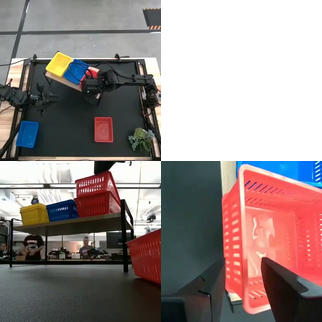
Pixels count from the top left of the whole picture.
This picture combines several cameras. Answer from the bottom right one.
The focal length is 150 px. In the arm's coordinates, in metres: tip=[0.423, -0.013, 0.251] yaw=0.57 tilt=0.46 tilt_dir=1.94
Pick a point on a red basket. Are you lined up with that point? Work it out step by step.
Red basket: pixel (288, 241)
Spot straight below the gripper: (244, 264)
Gap right in the picture ≈ 0.095 m
Gap up in the picture ≈ 0.031 m
Picture right, in the arm's axes = (cos(yaw), sin(yaw)) = (cos(0.57), sin(0.57)) = (0.842, 0.540)
Picture up, in the arm's axes = (-sin(yaw), cos(yaw)) = (-0.540, 0.842)
Move = gap right × picture right + gap up × picture up = 0.095 × (0.842, 0.540) + 0.031 × (-0.540, 0.842) = (0.063, 0.077) m
New position = tip + move = (0.423, -0.013) + (0.063, 0.077) = (0.486, 0.064) m
Distance to move = √(0.063² + 0.077²) = 0.099 m
Lined up (within 0.02 m)? 0.099 ≥ 0.02, so no
